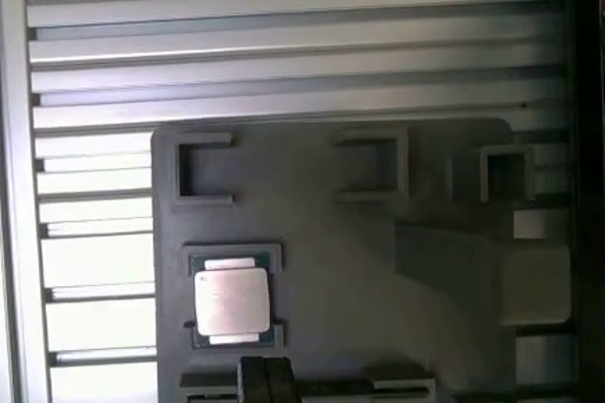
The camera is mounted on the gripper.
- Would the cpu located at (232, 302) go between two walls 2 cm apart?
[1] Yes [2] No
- 2
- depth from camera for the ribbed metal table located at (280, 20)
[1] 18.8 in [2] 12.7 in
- 2
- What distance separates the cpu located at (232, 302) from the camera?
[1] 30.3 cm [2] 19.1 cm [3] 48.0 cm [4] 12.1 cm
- 1
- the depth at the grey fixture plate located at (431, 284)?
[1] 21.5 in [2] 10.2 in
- 2
